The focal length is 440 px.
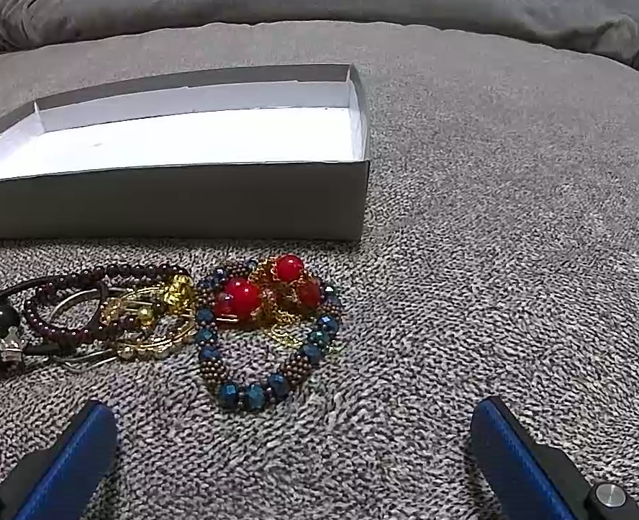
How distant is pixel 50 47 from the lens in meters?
0.78

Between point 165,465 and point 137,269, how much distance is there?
8.6cm

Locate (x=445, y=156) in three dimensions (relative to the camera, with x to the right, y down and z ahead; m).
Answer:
(0.079, -0.065, 0.264)

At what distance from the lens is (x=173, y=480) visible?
104 mm

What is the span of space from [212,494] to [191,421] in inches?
0.91

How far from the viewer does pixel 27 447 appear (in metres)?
0.10

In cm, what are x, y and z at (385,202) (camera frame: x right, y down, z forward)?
(3.3, -2.9, 21.8)

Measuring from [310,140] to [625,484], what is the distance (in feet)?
0.83

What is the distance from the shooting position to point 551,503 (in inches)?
2.55

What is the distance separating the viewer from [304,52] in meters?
0.53

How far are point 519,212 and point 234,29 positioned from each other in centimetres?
66.6

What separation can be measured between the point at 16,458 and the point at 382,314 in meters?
0.13

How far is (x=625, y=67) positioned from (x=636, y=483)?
910 millimetres

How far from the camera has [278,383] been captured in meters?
0.12

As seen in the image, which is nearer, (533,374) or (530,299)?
(533,374)

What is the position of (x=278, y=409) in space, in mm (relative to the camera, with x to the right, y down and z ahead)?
(-12, 43, 122)

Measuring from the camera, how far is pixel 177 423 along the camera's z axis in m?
0.12

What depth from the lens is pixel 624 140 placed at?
325 millimetres

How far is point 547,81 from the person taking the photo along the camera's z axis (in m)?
0.47

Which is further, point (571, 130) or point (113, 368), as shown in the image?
point (571, 130)

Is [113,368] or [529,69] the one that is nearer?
[113,368]

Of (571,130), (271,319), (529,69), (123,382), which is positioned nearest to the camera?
(123,382)

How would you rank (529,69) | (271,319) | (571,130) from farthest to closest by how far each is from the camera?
(529,69) → (571,130) → (271,319)
